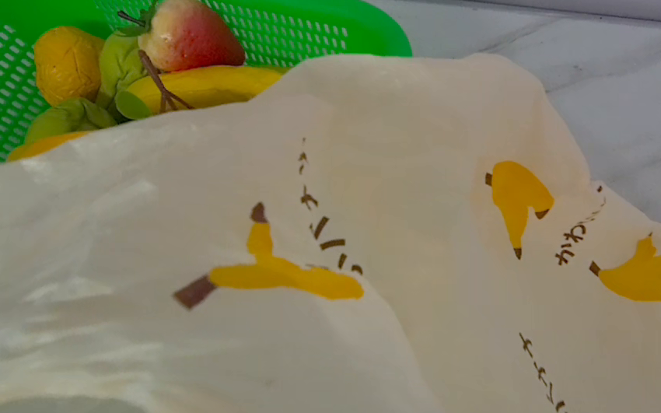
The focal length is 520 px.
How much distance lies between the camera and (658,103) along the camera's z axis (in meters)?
0.38

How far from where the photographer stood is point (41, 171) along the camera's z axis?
0.15m

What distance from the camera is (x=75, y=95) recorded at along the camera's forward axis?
47.9cm

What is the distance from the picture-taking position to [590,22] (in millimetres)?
419

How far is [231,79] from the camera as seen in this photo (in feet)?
1.35

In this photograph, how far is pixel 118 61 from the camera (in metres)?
0.45

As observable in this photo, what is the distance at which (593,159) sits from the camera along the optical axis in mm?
379

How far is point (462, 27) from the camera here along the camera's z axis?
1.491ft

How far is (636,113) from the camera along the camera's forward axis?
0.38 meters
